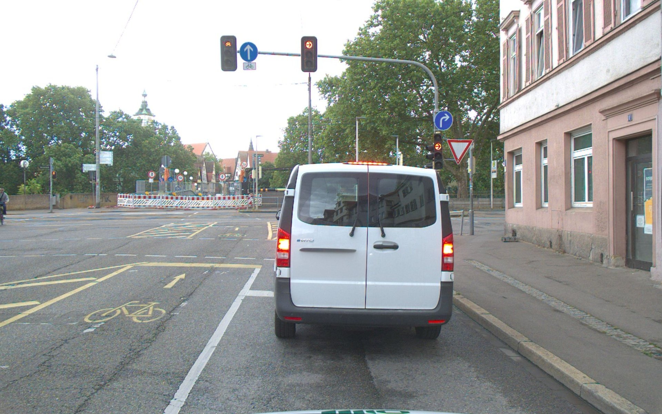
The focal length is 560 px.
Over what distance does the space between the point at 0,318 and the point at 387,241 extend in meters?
4.92

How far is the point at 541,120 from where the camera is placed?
1546 cm

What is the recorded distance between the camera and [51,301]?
7.92 m

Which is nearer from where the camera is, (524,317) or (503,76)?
(524,317)

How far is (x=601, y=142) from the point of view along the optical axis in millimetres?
12056

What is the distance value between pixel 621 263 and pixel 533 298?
13.6 ft

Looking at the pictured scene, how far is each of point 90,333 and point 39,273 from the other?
5.07m

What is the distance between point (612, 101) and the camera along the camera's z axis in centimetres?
1154

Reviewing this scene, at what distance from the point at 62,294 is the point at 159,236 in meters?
9.81

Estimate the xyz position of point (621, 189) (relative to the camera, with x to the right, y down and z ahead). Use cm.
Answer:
(584, -28, 1140)

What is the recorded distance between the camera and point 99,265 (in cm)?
1150

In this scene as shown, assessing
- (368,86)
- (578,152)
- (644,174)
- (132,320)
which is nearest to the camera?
(132,320)

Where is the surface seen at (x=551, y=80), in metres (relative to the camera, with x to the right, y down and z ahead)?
(5.77, -3.15, 14.95)

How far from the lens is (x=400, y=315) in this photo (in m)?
5.34

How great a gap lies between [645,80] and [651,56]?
424 millimetres

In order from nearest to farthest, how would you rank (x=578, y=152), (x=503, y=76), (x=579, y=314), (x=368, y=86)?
(x=579, y=314)
(x=578, y=152)
(x=503, y=76)
(x=368, y=86)

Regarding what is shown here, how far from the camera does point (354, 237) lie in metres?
5.42

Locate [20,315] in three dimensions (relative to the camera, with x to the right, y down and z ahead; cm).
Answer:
(-396, 134, 698)

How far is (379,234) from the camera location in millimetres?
5431

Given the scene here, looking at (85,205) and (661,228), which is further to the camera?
(85,205)

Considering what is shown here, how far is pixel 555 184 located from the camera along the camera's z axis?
14.8 meters

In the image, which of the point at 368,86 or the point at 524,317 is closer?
the point at 524,317

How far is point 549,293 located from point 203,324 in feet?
18.1
